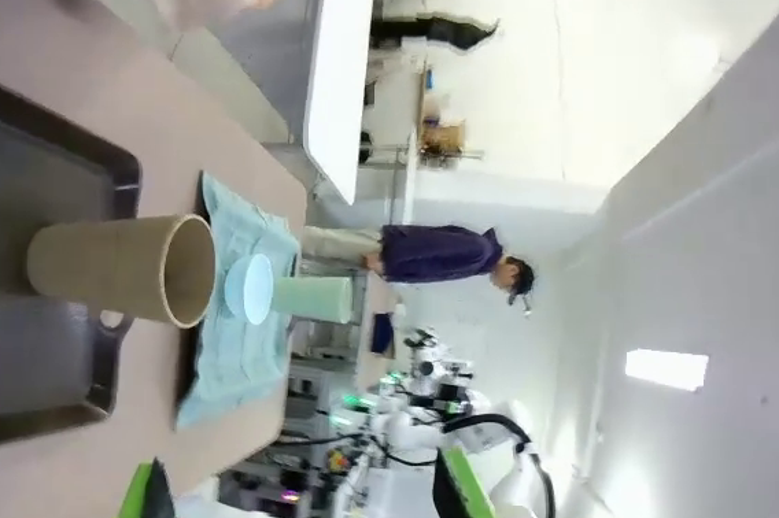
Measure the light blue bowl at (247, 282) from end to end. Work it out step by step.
Real span ≈ 9.9 cm
Edges: (248, 256), (248, 321)
Span in the image = 321 − 256 = 65 px
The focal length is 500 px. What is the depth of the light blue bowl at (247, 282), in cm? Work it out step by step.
Distance from the camera = focal length × real span ÷ span in the image = 500 × 9.9 ÷ 65 = 76.2 cm
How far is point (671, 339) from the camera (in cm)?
254.3
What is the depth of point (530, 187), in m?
3.94
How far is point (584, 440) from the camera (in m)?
3.76
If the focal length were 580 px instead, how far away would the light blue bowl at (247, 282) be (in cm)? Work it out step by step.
Distance from the camera = focal length × real span ÷ span in the image = 580 × 9.9 ÷ 65 = 88.3 cm
